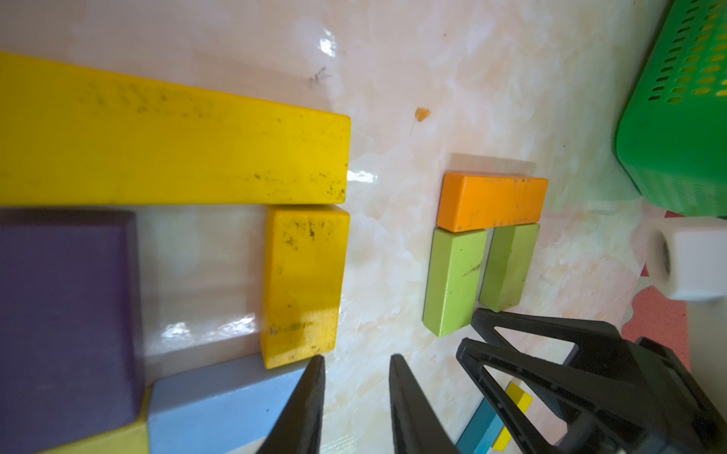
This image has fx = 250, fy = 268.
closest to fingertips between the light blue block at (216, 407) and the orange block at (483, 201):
light blue block
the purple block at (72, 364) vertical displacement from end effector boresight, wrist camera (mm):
up 26
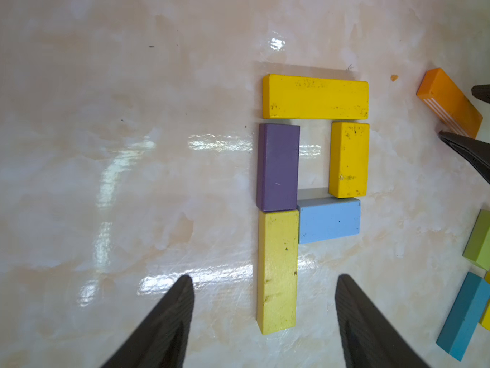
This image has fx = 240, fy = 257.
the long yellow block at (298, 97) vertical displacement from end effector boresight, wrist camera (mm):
up 40
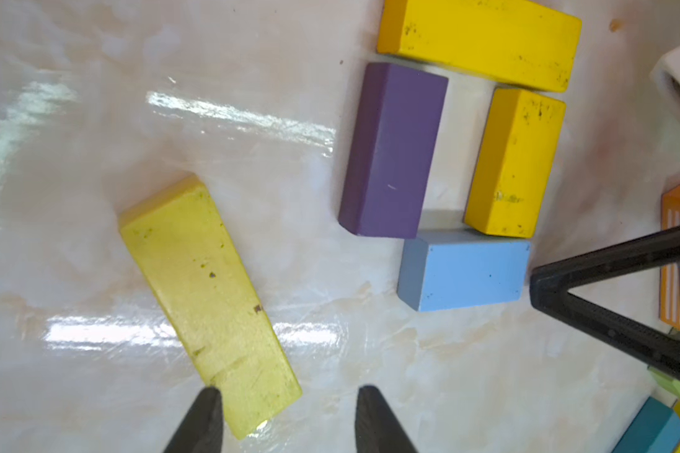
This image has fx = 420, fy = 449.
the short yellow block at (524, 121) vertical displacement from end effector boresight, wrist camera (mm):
up 26
